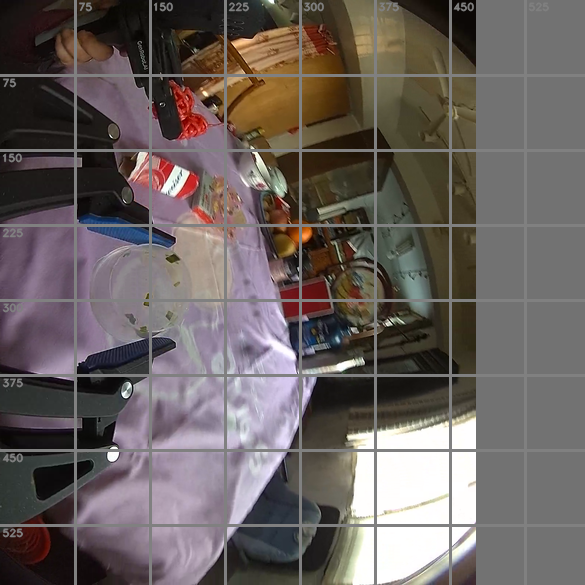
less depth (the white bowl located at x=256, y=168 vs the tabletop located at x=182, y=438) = The tabletop
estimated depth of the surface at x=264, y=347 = 18.0in
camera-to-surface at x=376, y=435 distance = 34.9in
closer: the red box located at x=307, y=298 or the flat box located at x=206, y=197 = The flat box
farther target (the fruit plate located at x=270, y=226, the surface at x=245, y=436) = The fruit plate located at x=270, y=226
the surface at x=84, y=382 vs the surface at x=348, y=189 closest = The surface at x=84, y=382
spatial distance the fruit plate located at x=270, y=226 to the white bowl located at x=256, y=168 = 7.2in
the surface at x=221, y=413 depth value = 11.1in
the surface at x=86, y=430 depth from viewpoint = 2.3in
